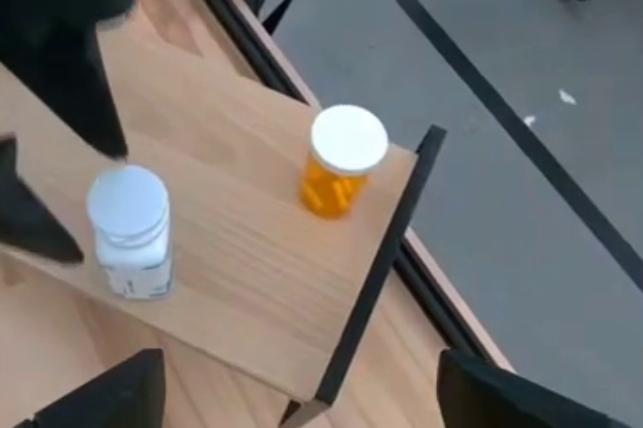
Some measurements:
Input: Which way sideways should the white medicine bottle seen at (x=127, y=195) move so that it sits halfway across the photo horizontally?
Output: right
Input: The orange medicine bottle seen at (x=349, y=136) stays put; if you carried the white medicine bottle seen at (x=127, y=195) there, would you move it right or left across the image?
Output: right
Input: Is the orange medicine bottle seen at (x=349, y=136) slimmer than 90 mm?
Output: Yes
